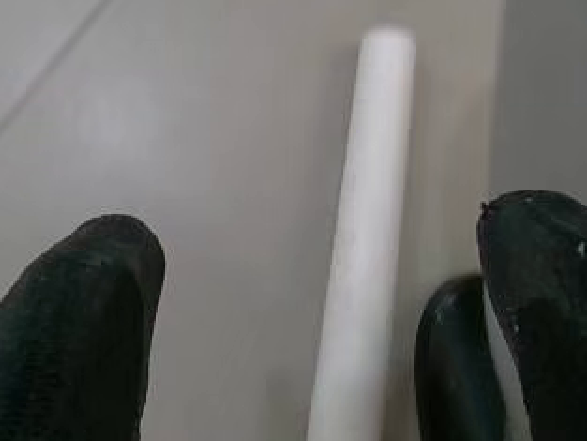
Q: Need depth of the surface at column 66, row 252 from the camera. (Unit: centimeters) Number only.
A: 8.3
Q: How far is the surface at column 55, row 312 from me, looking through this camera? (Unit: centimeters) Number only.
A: 7.2
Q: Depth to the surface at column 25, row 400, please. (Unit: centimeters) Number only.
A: 6.4
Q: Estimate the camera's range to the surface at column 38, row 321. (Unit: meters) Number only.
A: 0.071
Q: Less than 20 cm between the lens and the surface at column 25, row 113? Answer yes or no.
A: no
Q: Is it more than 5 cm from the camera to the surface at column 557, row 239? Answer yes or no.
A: yes
